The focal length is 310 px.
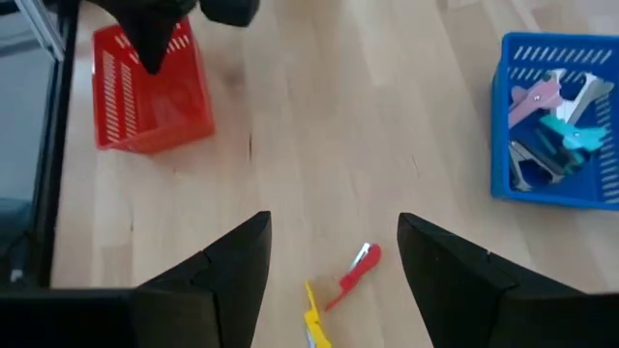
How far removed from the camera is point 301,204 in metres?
0.314

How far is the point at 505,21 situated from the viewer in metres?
0.346

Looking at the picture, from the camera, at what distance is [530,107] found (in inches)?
11.10

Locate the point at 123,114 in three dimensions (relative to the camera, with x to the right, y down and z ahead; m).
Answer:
(-0.207, -0.067, 0.350)

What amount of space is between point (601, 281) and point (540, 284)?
0.288 m

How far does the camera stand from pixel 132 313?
0.034m

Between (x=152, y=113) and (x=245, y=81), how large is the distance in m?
0.118

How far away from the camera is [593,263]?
264mm

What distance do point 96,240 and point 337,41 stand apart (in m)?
0.348

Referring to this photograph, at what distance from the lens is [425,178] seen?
30.6 cm

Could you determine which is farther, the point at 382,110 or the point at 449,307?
the point at 382,110

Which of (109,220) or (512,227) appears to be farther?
(109,220)

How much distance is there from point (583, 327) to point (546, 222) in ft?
0.965

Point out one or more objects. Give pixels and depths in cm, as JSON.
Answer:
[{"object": "small red stapler", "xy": [355, 271], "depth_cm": 28.0}, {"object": "blue basket", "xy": [556, 120], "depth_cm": 28.3}]

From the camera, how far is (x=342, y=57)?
0.361 metres

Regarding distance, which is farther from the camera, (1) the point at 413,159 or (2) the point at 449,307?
(1) the point at 413,159

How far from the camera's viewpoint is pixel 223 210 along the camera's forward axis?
1.060 feet

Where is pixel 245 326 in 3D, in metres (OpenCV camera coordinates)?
(-0.016, 0.038, 0.078)
